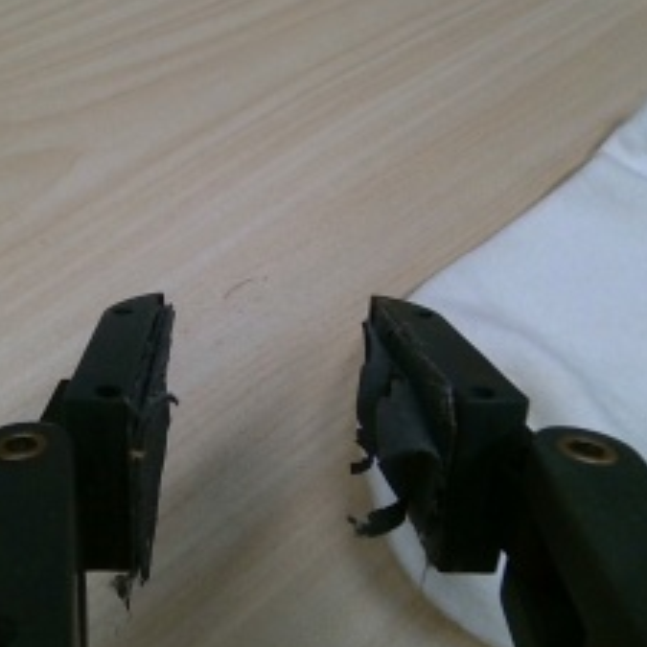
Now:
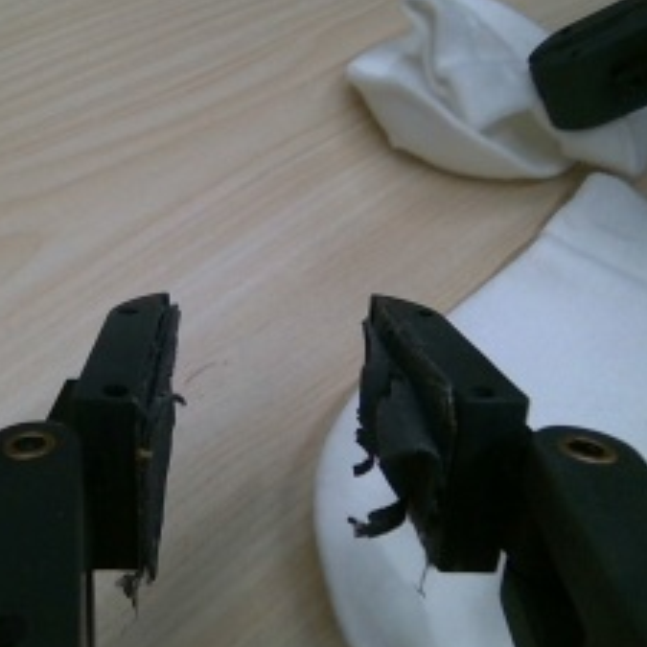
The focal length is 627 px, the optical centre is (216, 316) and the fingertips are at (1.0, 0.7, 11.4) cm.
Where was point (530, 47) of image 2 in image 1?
out of view
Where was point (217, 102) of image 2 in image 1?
[257, 20]
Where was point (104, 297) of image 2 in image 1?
[141, 213]
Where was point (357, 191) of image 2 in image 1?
[405, 109]
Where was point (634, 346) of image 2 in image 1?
out of view
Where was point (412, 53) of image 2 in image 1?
out of view
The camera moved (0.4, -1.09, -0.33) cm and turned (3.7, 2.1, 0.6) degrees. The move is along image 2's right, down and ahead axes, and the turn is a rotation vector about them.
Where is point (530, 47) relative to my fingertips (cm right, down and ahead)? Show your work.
Match in image 1: out of view, so can't triangulate
Depth ~ 19.1 cm
Right of the camera ~ 9.7 cm
Down from the camera ~ -8.3 cm
From the fingertips = (right, down, depth) - fingertips = (9.7, -8.3, 19.1) - (1.0, 0.7, 11.4) = (8.7, -9.0, 7.7) cm
Would the fingertips close on that exact spot? no
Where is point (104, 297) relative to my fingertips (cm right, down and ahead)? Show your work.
Match in image 1: (141, 213)
Lens distortion: small
Corrected for the turn = (141, 213) rotated by (-3.7, -2.1, -0.6) degrees = (117, 255)
Parallax in y = 255 - 297 = -42 px
Pixels from centre = 255 - 316 = -61 px
Depth = (focal length * move down - pixels from centre * move ahead) / parallax = (627 * (-1.09) - (-61) * (-0.33)) / (-42) = (-683.43 - 20.13) / (-42) = -703.56 / (-42) = 16.8 cm
Right of the camera = (x - centre x) * depth / focal length = (104 - 216) * 16.8 / 627 = -3.0 cm
Down from the camera = (y - centre y) * depth / focal length = (297 - 316) * 16.8 / 627 = -0.5 cm
From the fingertips = (right, down, depth) - fingertips = (-3.0, -0.5, 16.8) - (1.0, 0.7, 11.4) = (-4.0, -1.2, 5.4) cm
Would the fingertips close on that exact spot? no
